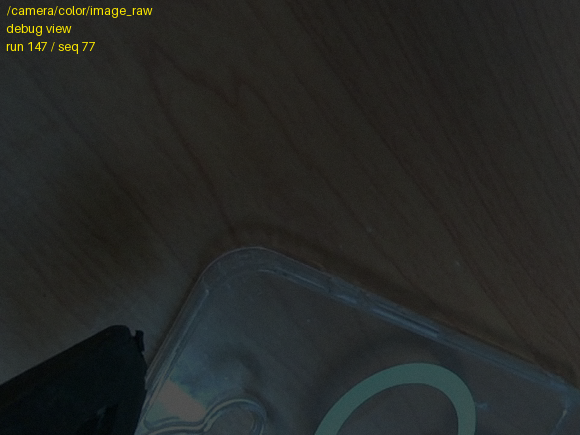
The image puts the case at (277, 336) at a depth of 13.2 centimeters.
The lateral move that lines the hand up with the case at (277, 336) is 2.4 centimeters to the left.
